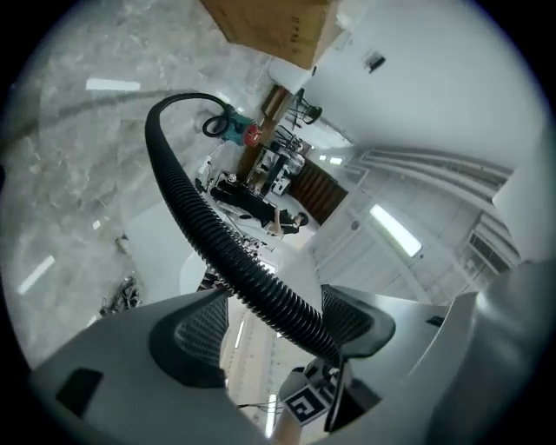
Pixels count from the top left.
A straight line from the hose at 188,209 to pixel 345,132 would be 4.40 m long.
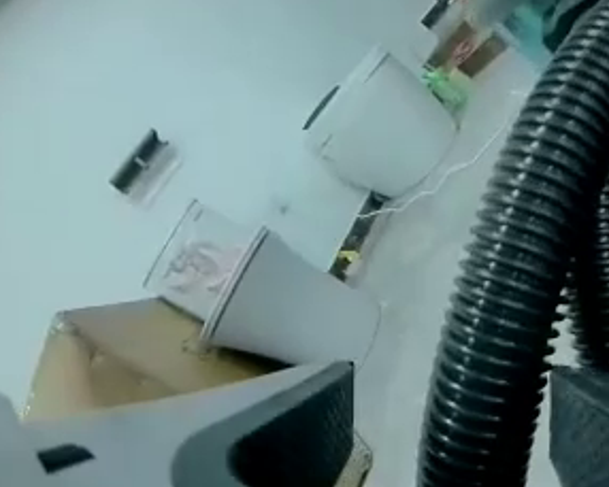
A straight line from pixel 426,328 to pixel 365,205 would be 1.03 m long.
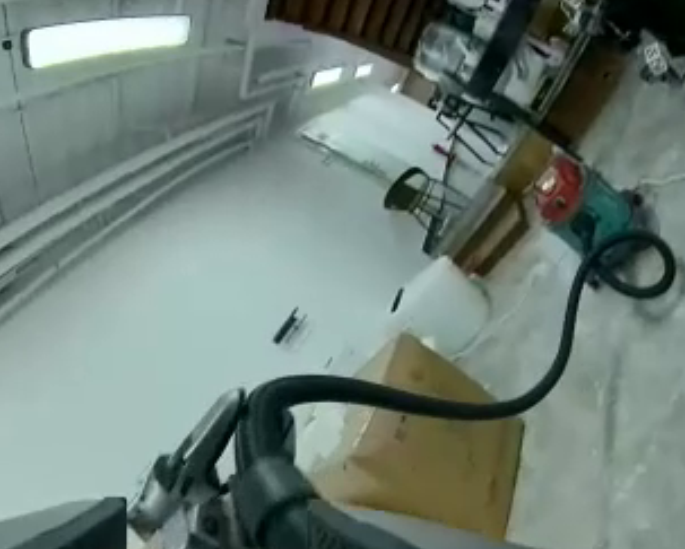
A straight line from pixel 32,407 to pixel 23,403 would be 0.06 m long.
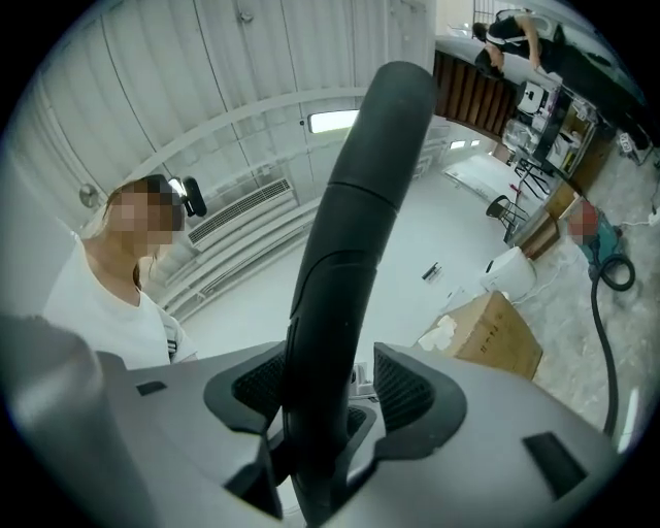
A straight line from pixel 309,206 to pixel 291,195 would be 0.27 m long.
